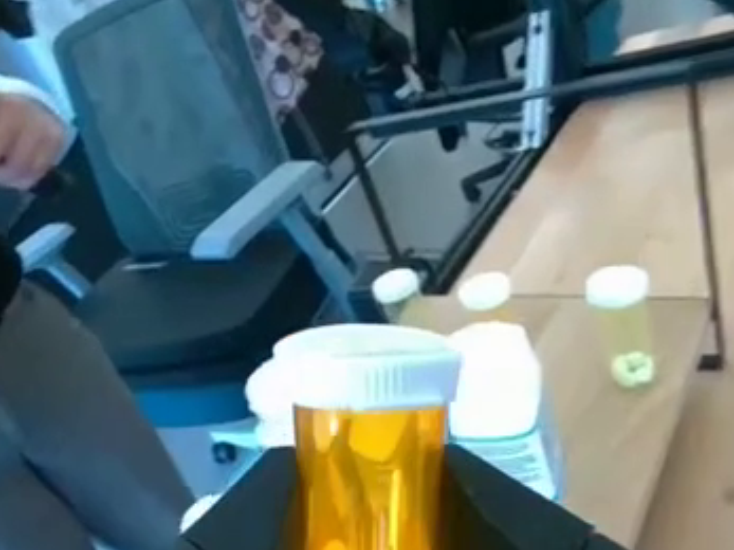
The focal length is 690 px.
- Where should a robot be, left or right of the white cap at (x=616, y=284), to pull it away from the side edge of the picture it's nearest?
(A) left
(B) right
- (A) left
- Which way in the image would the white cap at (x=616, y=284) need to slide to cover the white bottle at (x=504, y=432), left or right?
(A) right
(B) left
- (B) left
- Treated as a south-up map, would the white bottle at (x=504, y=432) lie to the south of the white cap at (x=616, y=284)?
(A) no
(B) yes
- (A) no
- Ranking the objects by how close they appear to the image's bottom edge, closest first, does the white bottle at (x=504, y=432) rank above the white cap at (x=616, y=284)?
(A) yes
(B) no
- (A) yes
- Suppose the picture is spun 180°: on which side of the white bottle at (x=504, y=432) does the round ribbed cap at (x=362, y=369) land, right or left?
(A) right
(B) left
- (A) right
